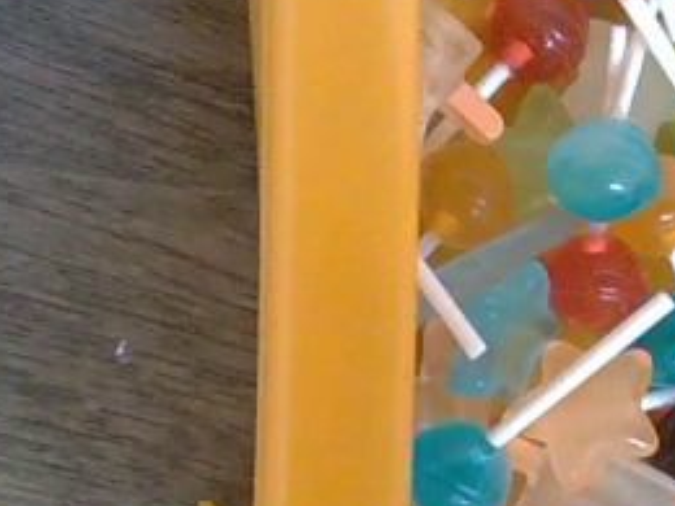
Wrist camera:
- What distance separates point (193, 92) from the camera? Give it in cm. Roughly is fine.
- 15 cm
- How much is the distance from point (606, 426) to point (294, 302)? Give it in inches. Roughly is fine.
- 4 in
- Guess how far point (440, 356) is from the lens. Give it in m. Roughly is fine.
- 0.14 m
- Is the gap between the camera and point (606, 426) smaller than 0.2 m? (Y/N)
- Y
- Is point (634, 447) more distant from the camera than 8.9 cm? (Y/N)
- Y
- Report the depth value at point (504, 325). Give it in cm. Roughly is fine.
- 14 cm
